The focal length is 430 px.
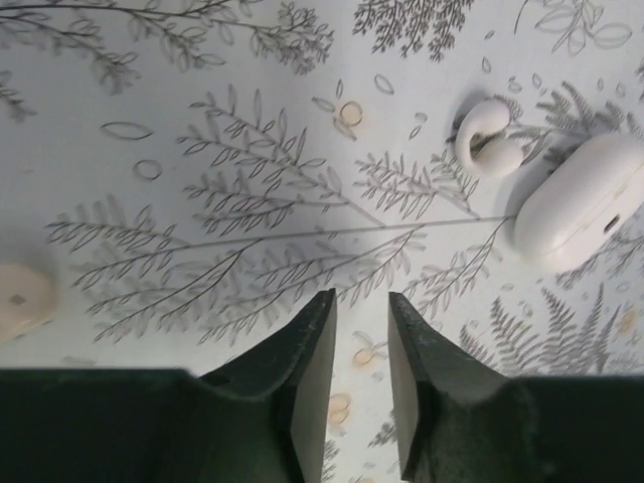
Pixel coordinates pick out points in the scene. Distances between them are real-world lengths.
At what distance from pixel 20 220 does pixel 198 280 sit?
4.8cm

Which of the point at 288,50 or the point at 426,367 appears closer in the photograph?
the point at 426,367

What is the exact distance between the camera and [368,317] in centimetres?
17.1

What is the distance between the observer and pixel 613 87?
0.17 meters

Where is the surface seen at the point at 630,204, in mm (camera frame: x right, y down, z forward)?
(126, -15, 163)

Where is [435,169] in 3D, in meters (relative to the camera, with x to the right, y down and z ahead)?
(0.042, -0.026, 0.155)

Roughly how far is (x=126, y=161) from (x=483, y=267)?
5.50 inches

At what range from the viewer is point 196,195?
133 millimetres

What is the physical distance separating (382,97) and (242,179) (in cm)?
5.2

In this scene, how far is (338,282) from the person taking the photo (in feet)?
0.53

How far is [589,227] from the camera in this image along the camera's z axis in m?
0.16

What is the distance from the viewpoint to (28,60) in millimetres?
109

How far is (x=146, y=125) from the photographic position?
0.398 ft

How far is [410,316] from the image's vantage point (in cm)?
11.3

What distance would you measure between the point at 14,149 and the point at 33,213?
0.055 ft

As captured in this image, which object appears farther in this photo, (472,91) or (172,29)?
(472,91)

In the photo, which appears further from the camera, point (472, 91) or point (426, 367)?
point (472, 91)

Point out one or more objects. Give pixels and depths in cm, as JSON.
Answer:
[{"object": "charging case", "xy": [582, 199], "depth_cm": 15.6}]
